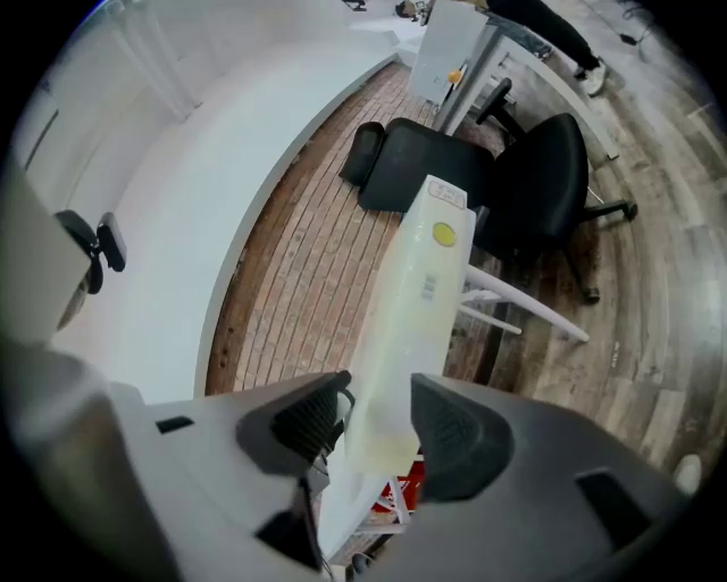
Q: How far from the camera would you say the point at x=340, y=257 is? Reply in plain English.
A: From the viewpoint of this photo, the point at x=340, y=257 is 78.9 cm away.
Q: Need the farther of the point at x=299, y=160 and the black office chair at x=456, y=171 from the camera. Reply in plain English.
A: For the point at x=299, y=160 versus the black office chair at x=456, y=171, the deeper object is the point at x=299, y=160.
Q: What's the depth to the point at x=308, y=325? Reply in plain English.
A: By my estimate, the point at x=308, y=325 is 74.6 cm from the camera.
